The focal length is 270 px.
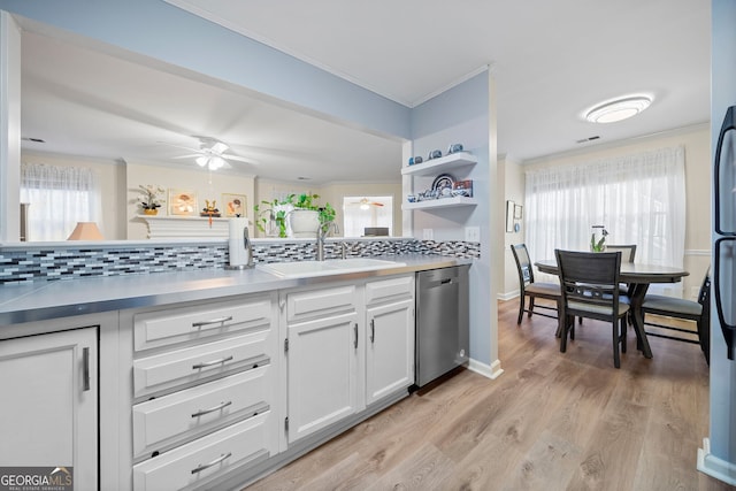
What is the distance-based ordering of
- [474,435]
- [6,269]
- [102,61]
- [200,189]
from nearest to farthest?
[6,269] → [474,435] → [102,61] → [200,189]

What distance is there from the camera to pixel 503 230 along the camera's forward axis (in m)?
4.30

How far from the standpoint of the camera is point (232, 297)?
1.05m

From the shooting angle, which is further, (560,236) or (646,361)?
(560,236)

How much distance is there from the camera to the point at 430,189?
244 centimetres

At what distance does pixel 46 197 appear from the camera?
4.09 meters

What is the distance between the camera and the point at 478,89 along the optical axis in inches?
81.2

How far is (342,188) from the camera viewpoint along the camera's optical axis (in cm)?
707

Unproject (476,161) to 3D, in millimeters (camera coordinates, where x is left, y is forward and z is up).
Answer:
(-840, 2053, 649)

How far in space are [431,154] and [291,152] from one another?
10.0 feet

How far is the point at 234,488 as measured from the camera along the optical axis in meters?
1.11

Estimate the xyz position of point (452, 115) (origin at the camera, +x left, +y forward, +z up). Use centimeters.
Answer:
(-71, 223, 109)

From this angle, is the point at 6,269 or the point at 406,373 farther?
the point at 406,373

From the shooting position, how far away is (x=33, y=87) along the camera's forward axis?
2441mm

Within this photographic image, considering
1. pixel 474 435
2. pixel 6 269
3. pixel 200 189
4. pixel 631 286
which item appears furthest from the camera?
pixel 200 189

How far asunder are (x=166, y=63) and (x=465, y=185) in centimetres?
202

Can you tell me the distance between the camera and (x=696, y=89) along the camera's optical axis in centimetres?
246

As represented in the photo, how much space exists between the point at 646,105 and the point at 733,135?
2.20 m

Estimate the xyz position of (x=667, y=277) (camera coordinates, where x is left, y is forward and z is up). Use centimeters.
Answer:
(-246, 219, -26)

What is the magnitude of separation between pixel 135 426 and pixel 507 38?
108 inches

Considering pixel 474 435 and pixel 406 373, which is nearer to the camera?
pixel 474 435

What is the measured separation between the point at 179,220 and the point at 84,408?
4.76m

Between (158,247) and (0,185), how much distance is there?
0.55 metres
